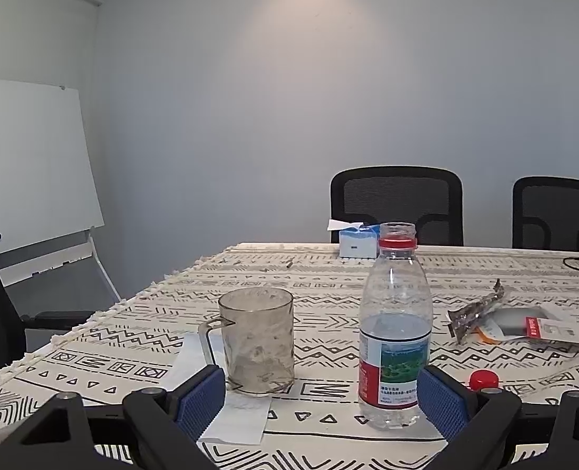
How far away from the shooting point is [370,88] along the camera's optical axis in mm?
1803

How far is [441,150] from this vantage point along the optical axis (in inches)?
68.94

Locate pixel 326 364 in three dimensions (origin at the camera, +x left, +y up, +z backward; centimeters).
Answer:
(-4.1, -14.7, -42.9)

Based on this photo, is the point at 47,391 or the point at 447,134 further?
the point at 447,134

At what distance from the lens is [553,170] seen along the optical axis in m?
1.59

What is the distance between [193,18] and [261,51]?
510 mm

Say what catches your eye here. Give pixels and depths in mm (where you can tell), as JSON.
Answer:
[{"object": "crumpled wrapper", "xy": [476, 315], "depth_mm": 471}, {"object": "white paper towel", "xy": [237, 420], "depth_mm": 321}, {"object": "patterned tablecloth", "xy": [528, 452]}]

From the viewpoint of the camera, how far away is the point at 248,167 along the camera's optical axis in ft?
6.55

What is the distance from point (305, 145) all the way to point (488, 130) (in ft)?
2.98

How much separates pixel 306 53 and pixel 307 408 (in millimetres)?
1877

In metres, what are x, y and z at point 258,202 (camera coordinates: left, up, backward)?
(0.158, 0.170, -2.003)

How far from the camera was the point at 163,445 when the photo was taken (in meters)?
0.07

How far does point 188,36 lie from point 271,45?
20.57 inches

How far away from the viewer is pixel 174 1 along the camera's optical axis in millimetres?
2004

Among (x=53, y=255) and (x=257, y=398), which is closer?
(x=257, y=398)

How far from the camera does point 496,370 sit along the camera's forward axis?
372mm

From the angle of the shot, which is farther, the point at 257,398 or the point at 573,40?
the point at 573,40

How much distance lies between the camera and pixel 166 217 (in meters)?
2.14
